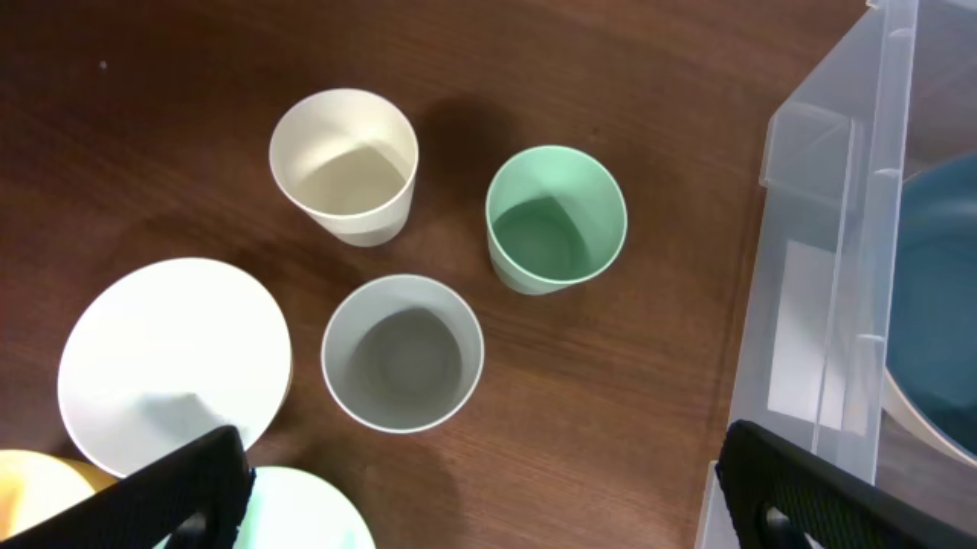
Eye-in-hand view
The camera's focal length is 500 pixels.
Should a centred tool travel away from or towards the left side of the frame to grab the white plate seen at (174, 371)?
(A) away from
(B) towards
=> (B) towards
If the white plate seen at (174, 371) were slid sideways to the nearer side edge of the photo, which edge would it reach, right or left?
(A) right
(B) left
=> (B) left
